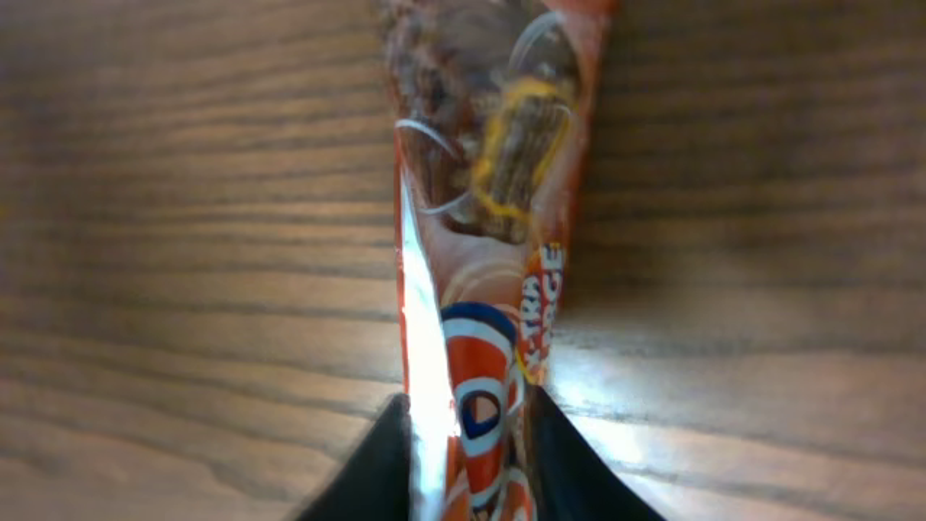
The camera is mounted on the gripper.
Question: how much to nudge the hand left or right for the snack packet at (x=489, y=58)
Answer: 0.2 inches to the right

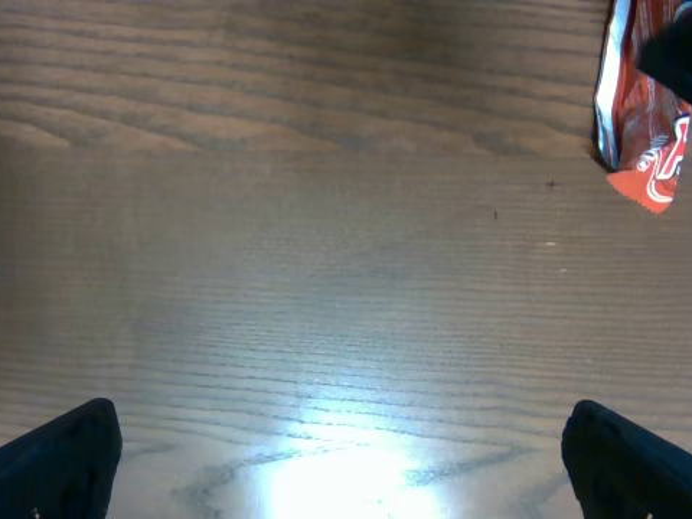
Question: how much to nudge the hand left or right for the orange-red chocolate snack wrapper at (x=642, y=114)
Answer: 7.1 inches to the right

